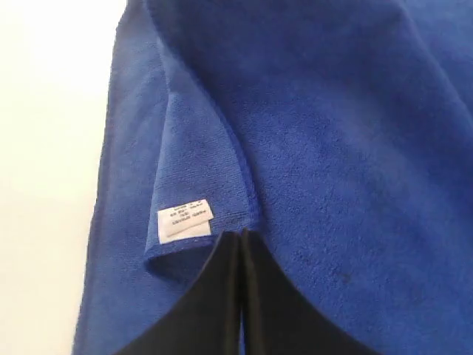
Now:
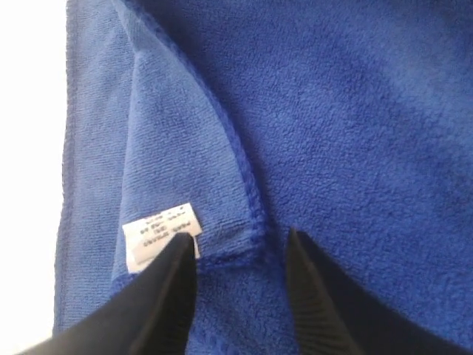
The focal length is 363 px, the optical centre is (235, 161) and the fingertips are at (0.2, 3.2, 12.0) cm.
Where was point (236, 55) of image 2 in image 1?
[244, 103]
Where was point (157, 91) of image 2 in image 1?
[187, 121]
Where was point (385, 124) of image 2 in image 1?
[338, 157]
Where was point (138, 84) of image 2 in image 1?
[172, 115]
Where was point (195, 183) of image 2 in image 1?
[210, 187]
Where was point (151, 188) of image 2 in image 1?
[178, 189]
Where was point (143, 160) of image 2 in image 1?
[173, 168]
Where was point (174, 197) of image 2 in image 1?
[194, 195]
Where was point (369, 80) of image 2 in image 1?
[330, 129]
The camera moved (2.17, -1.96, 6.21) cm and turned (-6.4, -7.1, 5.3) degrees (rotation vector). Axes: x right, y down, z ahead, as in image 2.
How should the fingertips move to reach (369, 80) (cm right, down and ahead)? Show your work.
In image 1: (330, 129)
Lens distortion: too large to triangulate
Depth by eye ≈ 12.1 cm
Right of the camera = (x − centre x) × depth / focal length = (369 − 235) × 12.1 / 363 = 4.5 cm
Down from the camera = (y − centre y) × depth / focal length = (80 − 161) × 12.1 / 363 = -2.7 cm
From the fingertips = (right, down, depth) − fingertips = (4.5, -2.7, 12.1) − (0.2, 3.2, 12.0) = (4.3, -5.9, 0.1) cm
Would closing now pinch that exact spot? no
